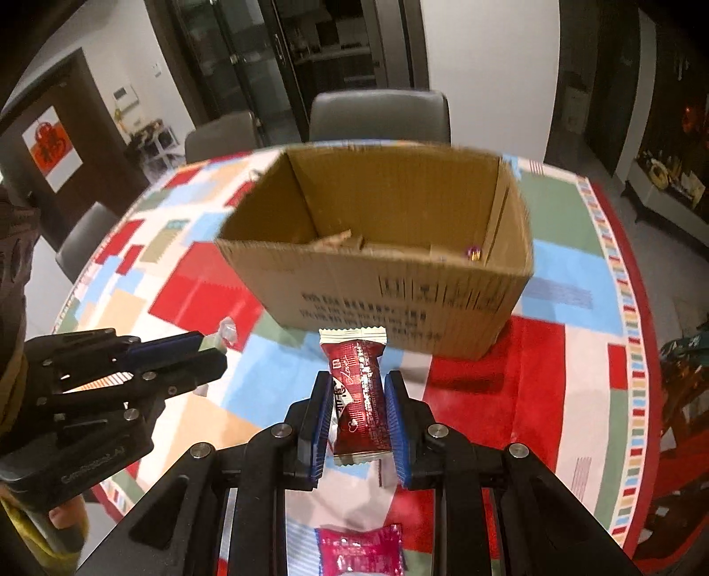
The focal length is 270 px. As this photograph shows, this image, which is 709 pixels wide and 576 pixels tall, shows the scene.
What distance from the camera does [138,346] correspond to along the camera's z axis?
115 millimetres

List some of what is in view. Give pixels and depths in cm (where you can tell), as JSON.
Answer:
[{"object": "open cardboard box", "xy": [381, 283], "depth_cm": 18.0}, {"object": "pink-red packet", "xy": [359, 549]}, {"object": "dark red snack packet", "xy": [359, 394], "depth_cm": 11.3}]

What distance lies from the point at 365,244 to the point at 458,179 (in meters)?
0.16

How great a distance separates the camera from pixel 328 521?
19.9 cm

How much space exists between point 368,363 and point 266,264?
0.12m

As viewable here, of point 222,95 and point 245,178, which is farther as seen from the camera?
point 222,95

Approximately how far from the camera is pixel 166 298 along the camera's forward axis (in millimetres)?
396

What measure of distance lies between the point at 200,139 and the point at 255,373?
90.5 centimetres

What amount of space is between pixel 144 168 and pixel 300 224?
2290 mm

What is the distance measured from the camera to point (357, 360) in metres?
0.12

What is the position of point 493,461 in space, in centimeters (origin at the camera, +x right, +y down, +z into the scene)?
(4.1, 4.8, 6.7)

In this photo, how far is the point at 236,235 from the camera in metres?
0.22

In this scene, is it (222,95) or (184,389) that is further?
(222,95)

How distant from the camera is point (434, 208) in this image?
281 millimetres

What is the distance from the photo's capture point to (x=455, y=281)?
15.5 cm

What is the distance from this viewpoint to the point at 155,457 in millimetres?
248

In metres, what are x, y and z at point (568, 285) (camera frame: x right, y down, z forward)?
(0.281, -0.027, 0.286)

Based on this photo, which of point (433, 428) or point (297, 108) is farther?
point (297, 108)
